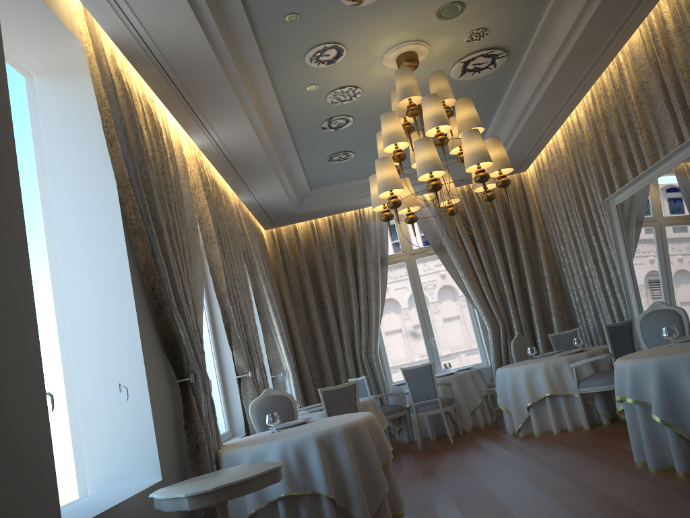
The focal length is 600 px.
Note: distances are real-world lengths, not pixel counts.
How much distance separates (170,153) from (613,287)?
645 centimetres

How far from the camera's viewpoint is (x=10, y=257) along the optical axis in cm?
296

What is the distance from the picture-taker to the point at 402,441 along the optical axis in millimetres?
9212

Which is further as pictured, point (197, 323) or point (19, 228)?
point (197, 323)

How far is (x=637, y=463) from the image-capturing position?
15.7 ft

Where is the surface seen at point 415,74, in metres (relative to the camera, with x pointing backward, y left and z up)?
(-6.85, -0.81, 2.11)

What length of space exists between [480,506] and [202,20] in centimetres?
436

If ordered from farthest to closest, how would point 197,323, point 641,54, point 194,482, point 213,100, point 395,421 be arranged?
point 395,421 → point 641,54 → point 213,100 → point 197,323 → point 194,482

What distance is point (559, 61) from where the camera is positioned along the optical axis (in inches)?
269

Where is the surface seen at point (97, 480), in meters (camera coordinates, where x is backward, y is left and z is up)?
(-4.24, 1.76, -1.57)

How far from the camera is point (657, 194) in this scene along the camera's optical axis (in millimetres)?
6469

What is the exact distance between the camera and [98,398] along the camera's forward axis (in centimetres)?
435

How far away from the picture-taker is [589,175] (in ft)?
28.2

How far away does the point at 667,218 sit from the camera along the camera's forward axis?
634cm

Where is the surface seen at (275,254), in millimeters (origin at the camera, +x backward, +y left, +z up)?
(-10995, 1283, 81)

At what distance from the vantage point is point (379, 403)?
9.50 meters

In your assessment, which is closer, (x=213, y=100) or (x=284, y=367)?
(x=213, y=100)

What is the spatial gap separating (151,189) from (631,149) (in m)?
5.58

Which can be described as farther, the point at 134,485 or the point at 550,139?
the point at 550,139

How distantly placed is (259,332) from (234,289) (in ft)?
8.21

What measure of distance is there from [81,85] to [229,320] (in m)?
3.17

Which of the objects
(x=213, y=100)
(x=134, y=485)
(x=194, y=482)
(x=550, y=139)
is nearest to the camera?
(x=194, y=482)

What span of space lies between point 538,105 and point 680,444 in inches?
195
